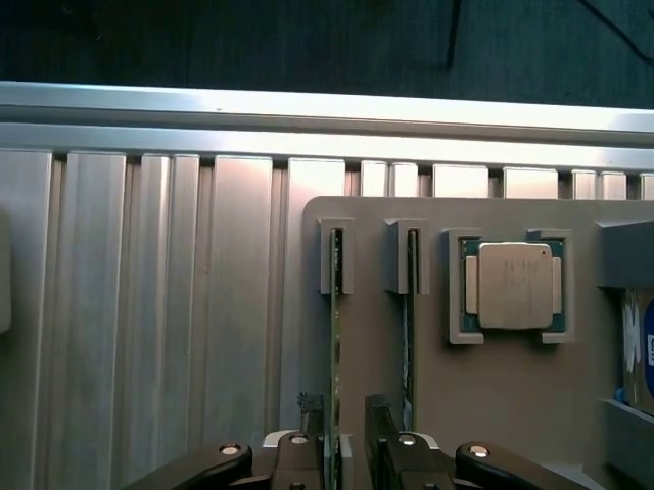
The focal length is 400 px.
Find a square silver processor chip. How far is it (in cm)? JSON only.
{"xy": [516, 295], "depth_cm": 19.9}
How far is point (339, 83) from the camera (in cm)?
109.0
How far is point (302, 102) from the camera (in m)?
0.222
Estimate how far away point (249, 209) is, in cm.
21.8
